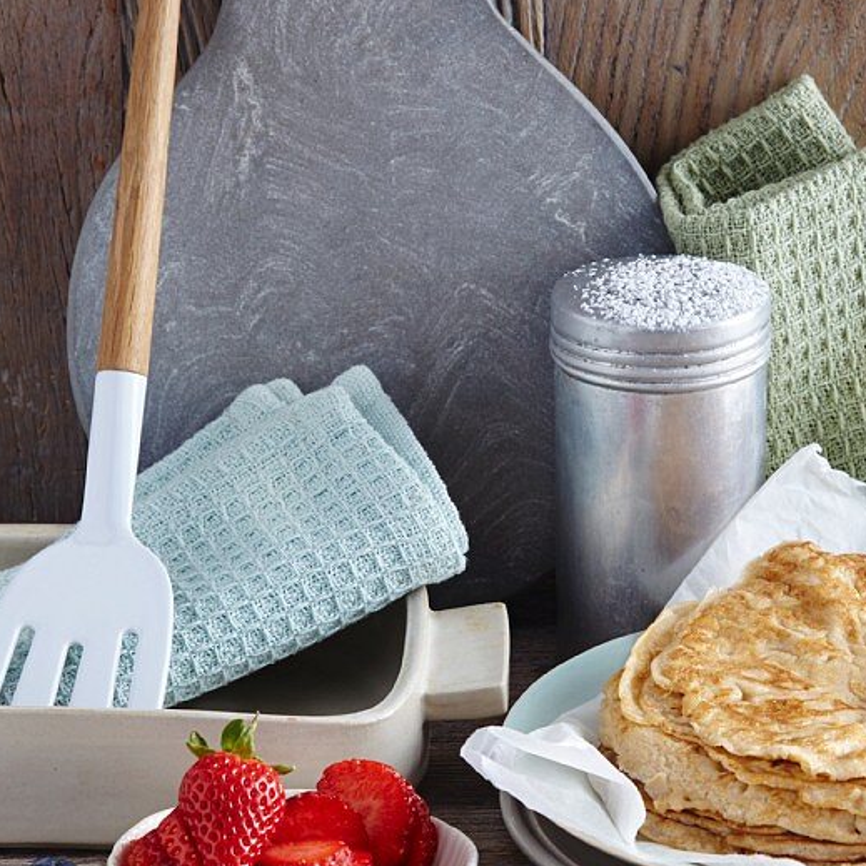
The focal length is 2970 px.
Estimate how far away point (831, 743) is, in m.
0.860
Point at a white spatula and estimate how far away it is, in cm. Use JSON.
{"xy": [100, 544], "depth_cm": 95.8}
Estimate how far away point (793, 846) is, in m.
0.854
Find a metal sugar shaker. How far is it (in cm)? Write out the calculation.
Position in the image: (649, 429)
Edge pixels: (609, 638), (686, 261)
Apparent size = √((686 − 609)² + (638 − 261)²) = 385 px
Actual size ≈ 12.9 cm
Depth = focal length × actual size / apparent size = 2970 × 12.9 / 385 = 99.5 cm
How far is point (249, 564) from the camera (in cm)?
97.0
